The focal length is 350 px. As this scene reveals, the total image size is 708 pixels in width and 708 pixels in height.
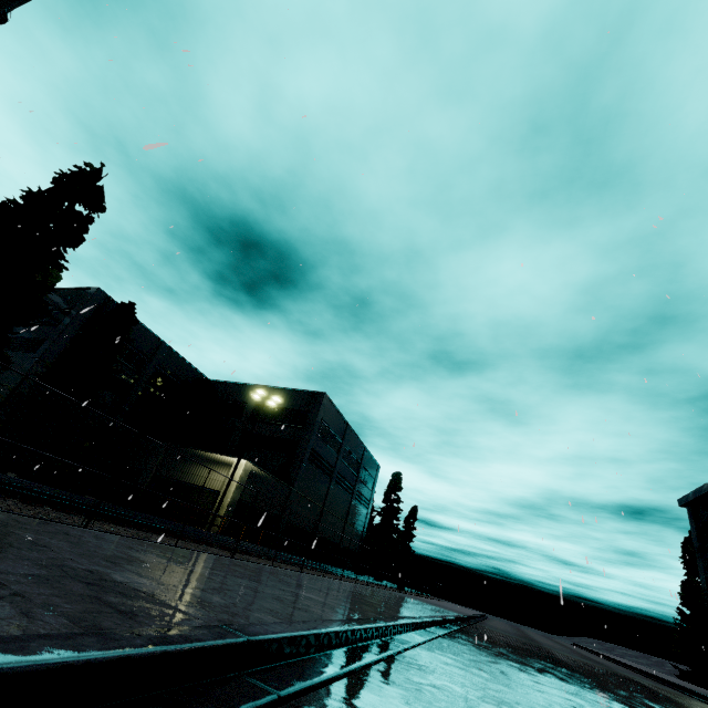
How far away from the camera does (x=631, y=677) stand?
18594 mm

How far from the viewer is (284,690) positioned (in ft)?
8.89

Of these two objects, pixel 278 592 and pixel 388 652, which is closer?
pixel 388 652

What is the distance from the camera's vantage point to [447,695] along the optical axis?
14.1 ft

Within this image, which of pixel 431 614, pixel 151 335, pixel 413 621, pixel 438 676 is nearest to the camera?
pixel 438 676

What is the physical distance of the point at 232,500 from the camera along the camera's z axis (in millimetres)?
25047

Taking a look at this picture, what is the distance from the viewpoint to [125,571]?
407cm

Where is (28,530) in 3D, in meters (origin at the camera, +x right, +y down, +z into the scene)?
(-4.32, 2.34, 4.69)

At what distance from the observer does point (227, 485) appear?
936 inches

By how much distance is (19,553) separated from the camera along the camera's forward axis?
3369 mm

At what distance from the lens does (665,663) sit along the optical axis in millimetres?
50281

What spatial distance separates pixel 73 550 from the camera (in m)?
4.33

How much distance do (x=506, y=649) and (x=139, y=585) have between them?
13.9 meters

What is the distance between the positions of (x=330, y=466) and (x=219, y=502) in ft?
59.2

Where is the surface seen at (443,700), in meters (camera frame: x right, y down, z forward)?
(1.01, 3.95, 4.03)

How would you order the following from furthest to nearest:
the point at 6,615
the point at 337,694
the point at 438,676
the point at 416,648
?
the point at 416,648, the point at 438,676, the point at 337,694, the point at 6,615

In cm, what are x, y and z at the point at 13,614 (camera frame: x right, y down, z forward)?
(-193, 148, 201)

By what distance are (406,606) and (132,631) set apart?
14201 mm

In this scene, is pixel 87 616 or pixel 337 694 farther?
pixel 337 694

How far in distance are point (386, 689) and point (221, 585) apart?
266 centimetres

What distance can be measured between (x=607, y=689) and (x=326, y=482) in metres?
31.5

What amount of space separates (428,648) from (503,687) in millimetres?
1864

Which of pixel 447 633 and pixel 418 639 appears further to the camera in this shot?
pixel 447 633
